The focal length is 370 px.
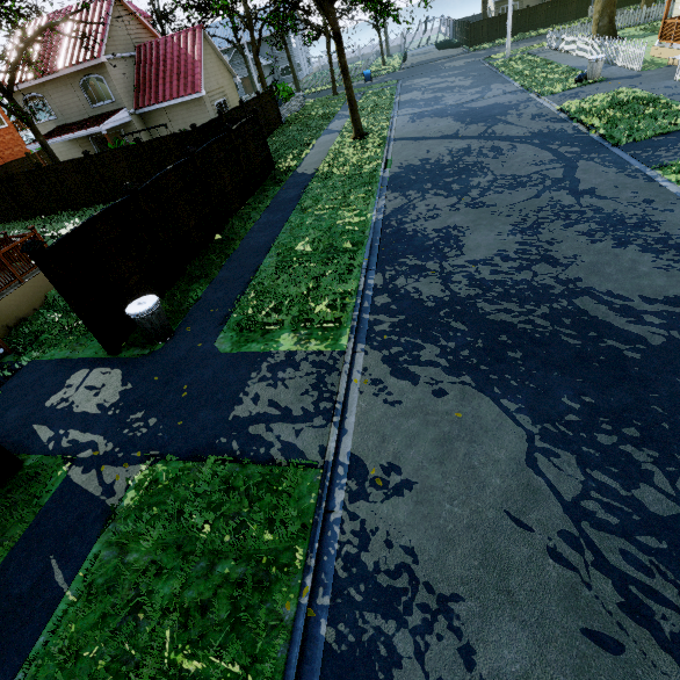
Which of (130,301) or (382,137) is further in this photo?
(382,137)

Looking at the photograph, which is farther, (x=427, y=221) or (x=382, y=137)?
(x=382, y=137)

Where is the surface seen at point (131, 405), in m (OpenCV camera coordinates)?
(-3.70, 1.16, 6.55)

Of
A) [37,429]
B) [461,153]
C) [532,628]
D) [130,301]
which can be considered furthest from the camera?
[461,153]

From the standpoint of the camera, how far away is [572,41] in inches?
903

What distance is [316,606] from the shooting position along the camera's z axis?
3826 mm

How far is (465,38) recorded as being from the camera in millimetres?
42895

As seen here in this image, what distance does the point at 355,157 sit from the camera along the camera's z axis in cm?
1604

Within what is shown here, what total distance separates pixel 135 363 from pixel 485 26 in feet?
165

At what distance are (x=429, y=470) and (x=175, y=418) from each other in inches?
160

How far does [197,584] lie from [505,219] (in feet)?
30.5

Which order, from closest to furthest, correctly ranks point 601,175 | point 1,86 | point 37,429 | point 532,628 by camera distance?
point 532,628 → point 37,429 → point 601,175 → point 1,86

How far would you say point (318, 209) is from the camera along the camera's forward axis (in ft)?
39.5

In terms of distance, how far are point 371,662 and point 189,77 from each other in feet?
98.1

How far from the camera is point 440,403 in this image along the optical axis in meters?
5.36

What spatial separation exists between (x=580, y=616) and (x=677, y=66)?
21979 mm

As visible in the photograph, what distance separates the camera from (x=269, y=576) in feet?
13.4

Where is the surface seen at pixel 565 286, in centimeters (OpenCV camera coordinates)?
(402, -97, 669)

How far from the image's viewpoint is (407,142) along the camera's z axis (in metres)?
16.4

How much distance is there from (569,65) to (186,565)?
28555 millimetres

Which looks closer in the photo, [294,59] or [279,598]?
[279,598]

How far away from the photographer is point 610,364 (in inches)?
206

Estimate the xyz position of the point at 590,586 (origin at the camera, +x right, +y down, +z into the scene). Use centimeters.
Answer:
(226, 223, 348)
